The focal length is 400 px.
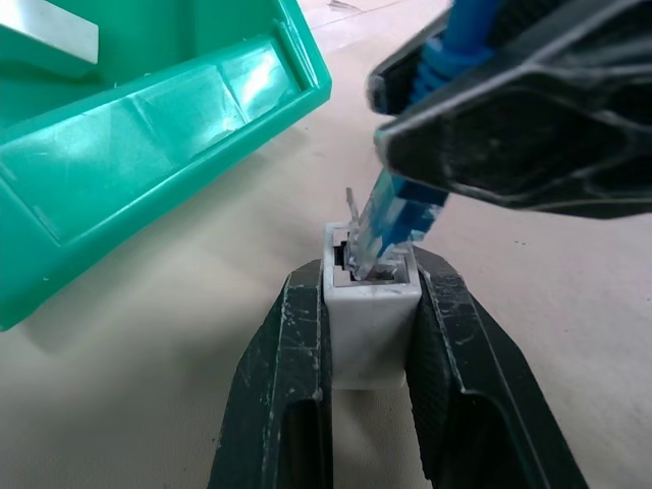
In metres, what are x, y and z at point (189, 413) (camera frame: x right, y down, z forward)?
(-0.028, 0.035, 0.082)

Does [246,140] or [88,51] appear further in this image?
[88,51]

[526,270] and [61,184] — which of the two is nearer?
[61,184]

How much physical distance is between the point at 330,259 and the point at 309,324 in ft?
0.058

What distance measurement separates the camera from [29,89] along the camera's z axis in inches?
5.61

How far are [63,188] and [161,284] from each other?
0.038 metres

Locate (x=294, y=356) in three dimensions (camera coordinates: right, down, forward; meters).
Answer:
(-0.005, 0.017, 0.061)

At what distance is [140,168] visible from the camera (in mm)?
82

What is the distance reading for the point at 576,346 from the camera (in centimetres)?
10.3

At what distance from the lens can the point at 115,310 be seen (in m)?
0.096

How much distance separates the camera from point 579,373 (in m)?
0.097

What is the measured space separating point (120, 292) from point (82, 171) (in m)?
0.037

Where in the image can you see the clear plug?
[382,239]

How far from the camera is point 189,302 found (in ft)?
0.328

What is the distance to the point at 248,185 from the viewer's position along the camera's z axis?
0.437ft

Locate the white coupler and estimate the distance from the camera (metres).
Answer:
[369,311], 0.072 metres

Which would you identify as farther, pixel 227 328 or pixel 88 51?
pixel 88 51

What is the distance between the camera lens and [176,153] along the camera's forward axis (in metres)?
0.089

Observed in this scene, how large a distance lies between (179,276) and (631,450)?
0.369 feet
